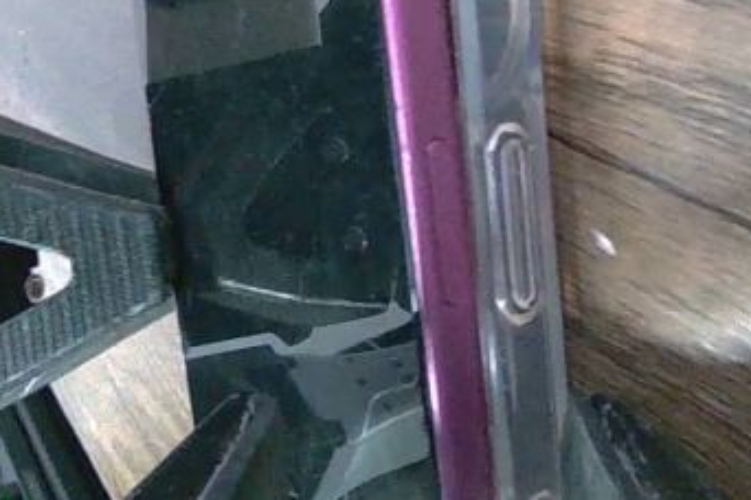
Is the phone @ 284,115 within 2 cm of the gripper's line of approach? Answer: No.
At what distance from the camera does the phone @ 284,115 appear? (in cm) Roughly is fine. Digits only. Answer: 10
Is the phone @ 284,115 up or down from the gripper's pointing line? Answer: up
